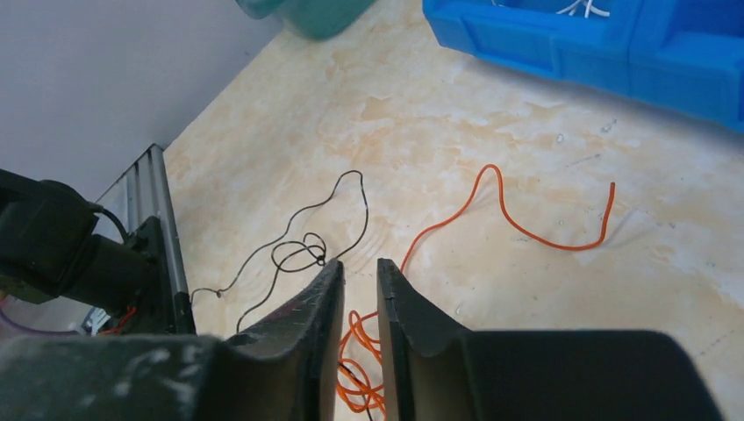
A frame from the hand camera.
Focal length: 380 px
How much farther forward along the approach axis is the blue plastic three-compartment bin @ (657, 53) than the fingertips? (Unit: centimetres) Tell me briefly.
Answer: 7.2 cm or so.
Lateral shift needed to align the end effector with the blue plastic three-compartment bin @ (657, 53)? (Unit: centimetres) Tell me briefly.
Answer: Roughly 12.4 cm right for the blue plastic three-compartment bin @ (657, 53).
